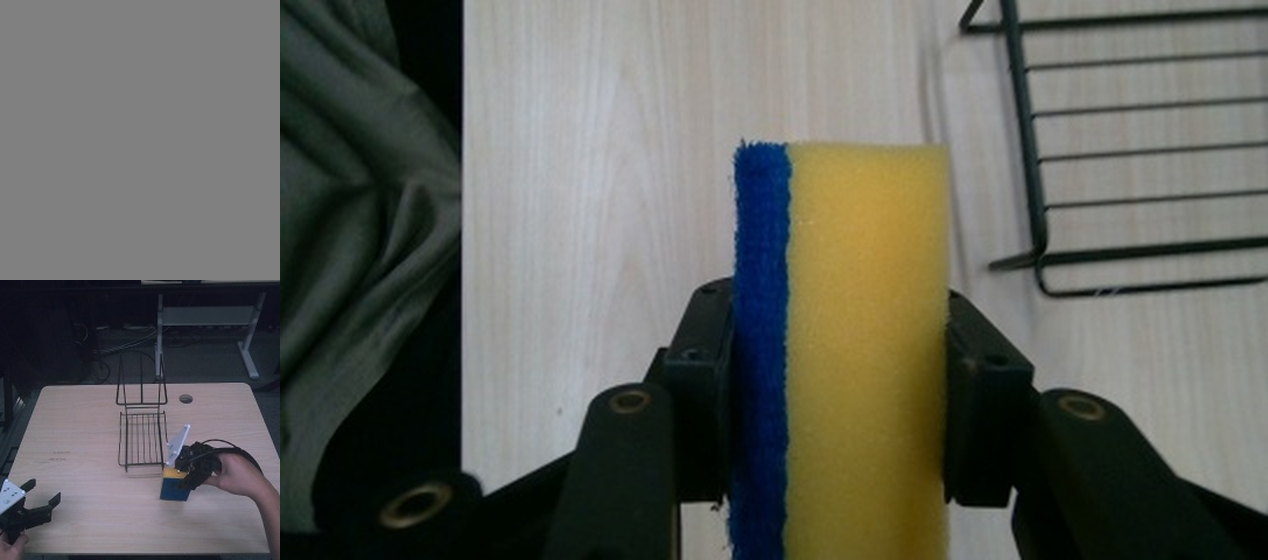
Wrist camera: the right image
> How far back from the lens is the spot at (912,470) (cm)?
7.7 cm
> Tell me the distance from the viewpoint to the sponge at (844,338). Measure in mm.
76 mm
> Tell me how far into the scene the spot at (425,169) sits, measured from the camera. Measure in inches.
11.7 in
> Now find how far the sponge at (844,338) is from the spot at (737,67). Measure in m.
0.181 m
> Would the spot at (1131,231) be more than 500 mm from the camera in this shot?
No
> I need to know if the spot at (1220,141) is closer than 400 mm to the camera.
Yes
